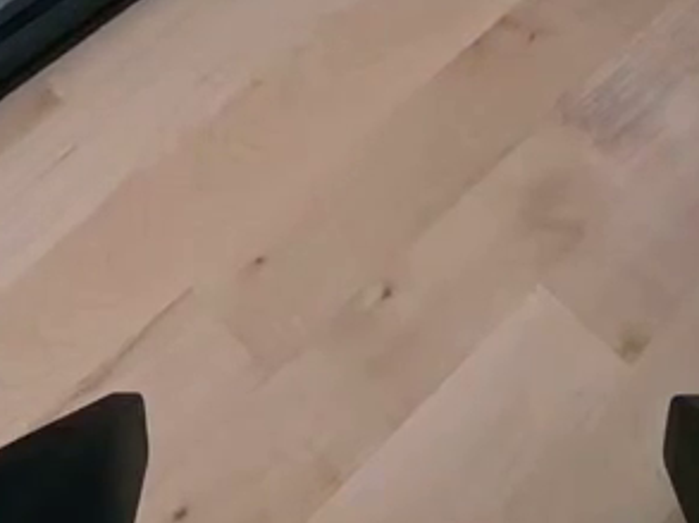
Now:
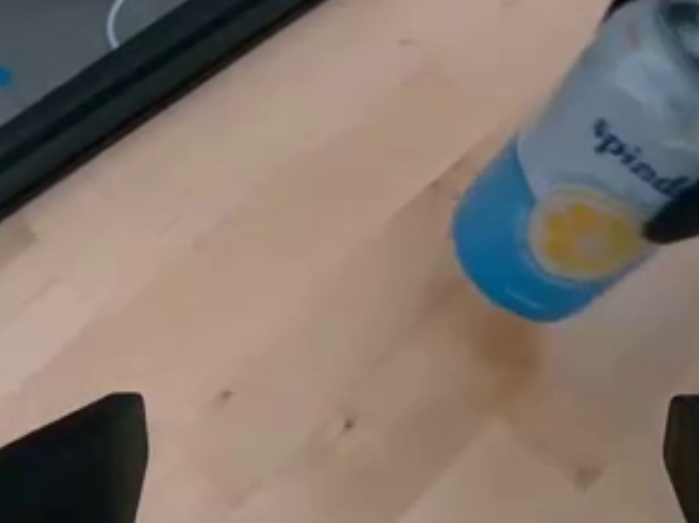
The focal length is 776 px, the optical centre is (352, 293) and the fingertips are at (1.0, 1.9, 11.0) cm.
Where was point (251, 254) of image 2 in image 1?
[285, 117]
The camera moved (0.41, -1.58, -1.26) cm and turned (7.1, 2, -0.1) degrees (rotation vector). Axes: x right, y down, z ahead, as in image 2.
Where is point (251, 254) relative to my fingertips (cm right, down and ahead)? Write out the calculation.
Same point in image 1: (285, 117)
Lens distortion: small
Without the rotation = (285, 117) rotated by (-7.1, -2, 0.1) degrees = (259, 215)
Shift in y = 215 - 254 = -39 px
Pixels from centre = 215 - 293 = -78 px
Depth = (focal length * move down - pixels from centre * move ahead) / shift = (776 * (-1.58) - (-78) * (-1.26)) / (-39) = (-1226.08 - 98.28) / (-39) = -1324.36 / (-39) = 34.0 cm
Right of the camera = (x - centre x) * depth / focal length = (251 - 352) * 34.0 / 776 = -4.4 cm
Down from the camera = (y - centre y) * depth / focal length = (254 - 293) * 34.0 / 776 = -1.7 cm
Offset = (right, down, depth) - fingertips = (-4.4, -1.7, 34.0) - (1.0, 1.9, 11.0) = (-5.4, -3.6, 23.0) cm
Between the fingers? no
